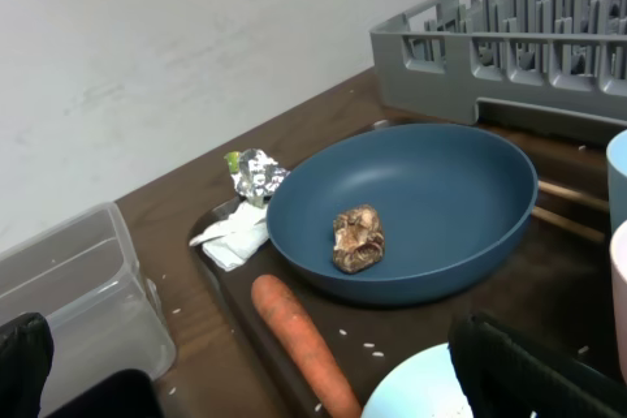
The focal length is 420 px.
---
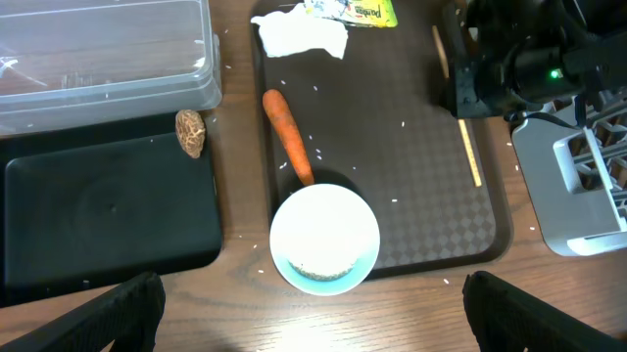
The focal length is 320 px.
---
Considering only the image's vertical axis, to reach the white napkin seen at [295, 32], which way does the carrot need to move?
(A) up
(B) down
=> A
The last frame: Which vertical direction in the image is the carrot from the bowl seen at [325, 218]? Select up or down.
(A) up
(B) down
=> A
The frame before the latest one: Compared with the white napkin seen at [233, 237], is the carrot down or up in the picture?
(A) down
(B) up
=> A
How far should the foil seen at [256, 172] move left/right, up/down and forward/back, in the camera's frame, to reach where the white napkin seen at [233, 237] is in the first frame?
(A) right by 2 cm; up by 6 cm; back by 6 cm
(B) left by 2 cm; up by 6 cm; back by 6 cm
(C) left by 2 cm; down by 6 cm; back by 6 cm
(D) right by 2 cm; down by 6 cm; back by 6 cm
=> C
